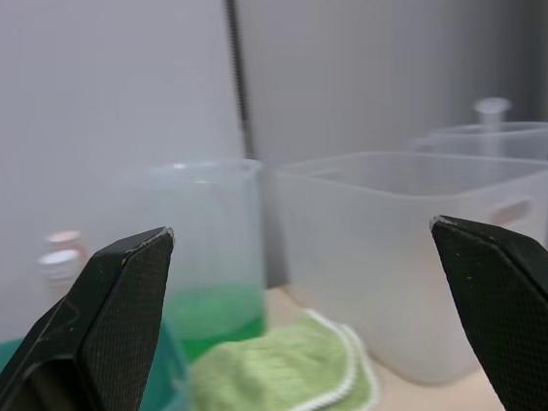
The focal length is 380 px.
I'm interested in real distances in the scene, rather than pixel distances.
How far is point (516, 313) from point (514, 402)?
0.017 m

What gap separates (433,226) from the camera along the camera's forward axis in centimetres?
10.1

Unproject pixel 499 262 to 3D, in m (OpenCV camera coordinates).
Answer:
(0.043, 0.011, 0.074)

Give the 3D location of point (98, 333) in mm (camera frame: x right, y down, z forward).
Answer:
(-28, 21, 61)

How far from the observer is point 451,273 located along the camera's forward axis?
94 mm

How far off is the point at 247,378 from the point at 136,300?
36.7 cm

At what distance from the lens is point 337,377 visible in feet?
1.394

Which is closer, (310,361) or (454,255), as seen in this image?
(454,255)

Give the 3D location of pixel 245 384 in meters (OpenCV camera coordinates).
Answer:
(-0.030, 0.185, 0.399)

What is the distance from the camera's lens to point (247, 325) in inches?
19.85

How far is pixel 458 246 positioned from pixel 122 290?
0.240 ft

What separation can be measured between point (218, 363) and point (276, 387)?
0.068 meters

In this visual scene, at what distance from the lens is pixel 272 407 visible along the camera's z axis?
0.385 m

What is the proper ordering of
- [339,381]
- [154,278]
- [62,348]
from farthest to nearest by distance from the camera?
[339,381] > [154,278] > [62,348]

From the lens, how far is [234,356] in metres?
0.423

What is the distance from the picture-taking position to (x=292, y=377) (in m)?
0.417

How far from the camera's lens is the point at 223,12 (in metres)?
0.695

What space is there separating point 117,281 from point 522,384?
0.075 meters

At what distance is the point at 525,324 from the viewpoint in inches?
2.65

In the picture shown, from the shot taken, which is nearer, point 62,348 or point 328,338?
point 62,348

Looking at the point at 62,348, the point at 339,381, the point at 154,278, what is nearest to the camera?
the point at 62,348

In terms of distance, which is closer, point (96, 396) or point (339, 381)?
point (96, 396)
